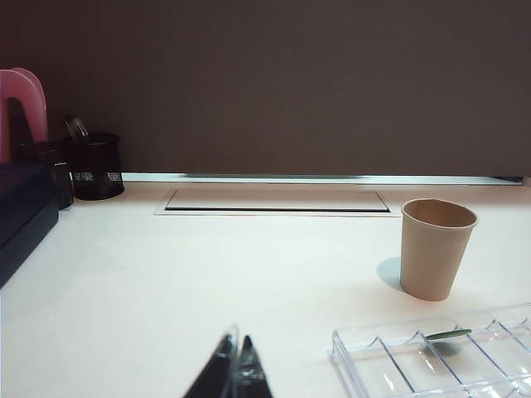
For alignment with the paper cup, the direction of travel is right.
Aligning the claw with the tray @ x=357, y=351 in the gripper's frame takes 8 cm to the right and 19 cm down.
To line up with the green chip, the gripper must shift right.
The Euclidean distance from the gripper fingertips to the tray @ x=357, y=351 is 26 cm.
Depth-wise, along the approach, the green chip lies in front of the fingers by 16 cm.
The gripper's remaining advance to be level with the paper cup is 24 cm.
